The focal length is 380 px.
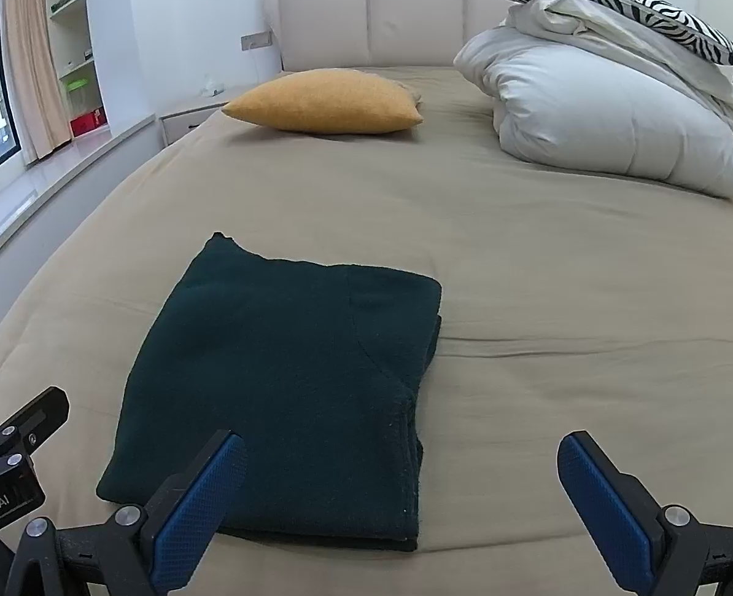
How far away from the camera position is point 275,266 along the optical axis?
0.364m

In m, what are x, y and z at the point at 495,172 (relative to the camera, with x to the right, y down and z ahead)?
(0.191, -0.195, 0.536)

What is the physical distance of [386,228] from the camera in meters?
0.417

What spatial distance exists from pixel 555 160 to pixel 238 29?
1.856 metres

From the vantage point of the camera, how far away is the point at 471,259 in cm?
36.9

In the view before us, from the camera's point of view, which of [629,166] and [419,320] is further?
[629,166]

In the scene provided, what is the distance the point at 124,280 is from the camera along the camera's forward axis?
383 mm

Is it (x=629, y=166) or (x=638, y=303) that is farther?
(x=629, y=166)

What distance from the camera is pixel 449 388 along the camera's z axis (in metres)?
0.256

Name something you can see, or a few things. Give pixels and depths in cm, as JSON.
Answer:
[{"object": "bed", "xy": [595, 276], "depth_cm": 34.4}]

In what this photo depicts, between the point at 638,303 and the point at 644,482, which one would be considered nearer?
the point at 644,482

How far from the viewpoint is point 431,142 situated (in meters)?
0.645

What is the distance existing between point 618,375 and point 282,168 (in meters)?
0.543

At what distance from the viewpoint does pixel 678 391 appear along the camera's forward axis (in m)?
0.230

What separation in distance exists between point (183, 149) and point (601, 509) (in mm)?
917

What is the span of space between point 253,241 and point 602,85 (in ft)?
1.783

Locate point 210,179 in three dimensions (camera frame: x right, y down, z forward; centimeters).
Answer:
(-25.9, -19.9, 57.3)

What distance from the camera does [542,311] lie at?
30.8 cm
